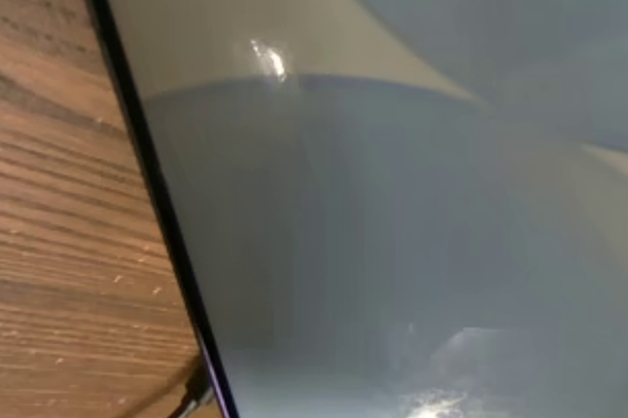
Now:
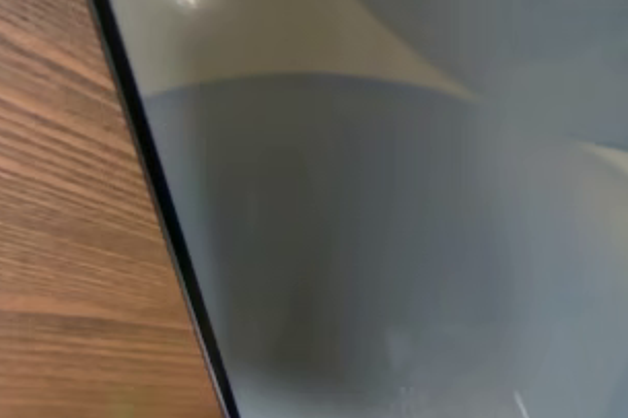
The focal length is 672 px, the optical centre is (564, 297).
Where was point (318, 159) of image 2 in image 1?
moved
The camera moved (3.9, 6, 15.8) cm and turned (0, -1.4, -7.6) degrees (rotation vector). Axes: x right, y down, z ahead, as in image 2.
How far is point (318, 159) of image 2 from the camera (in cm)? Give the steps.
Same point in image 1: it moved, so can't triangulate
Depth ≈ 6.2 cm
